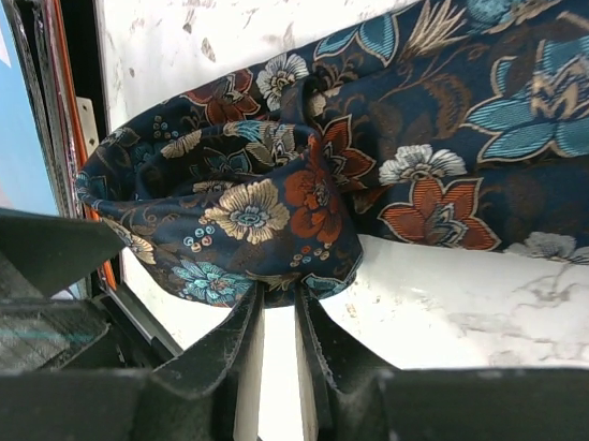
Is it the spot at pixel (167, 264) or the spot at pixel (571, 337) that's closer to the camera? Answer in a sentence.

The spot at pixel (571, 337) is nearer the lens.

The spot at pixel (414, 303) and the spot at pixel (274, 440): which one is nearer to the camera? Tell me briefly.

The spot at pixel (414, 303), I think.

Camera distance of the spot at pixel (246, 40)? Tell me briefly.

Maybe 16.4cm.

distance from the spot at pixel (571, 337) to the spot at pixel (246, 40)? Tell me briefly.

approx 14.7cm

The spot at pixel (312, 362) or the spot at pixel (578, 265): which one is nearer the camera? Tell me briefly.

Looks like the spot at pixel (312, 362).

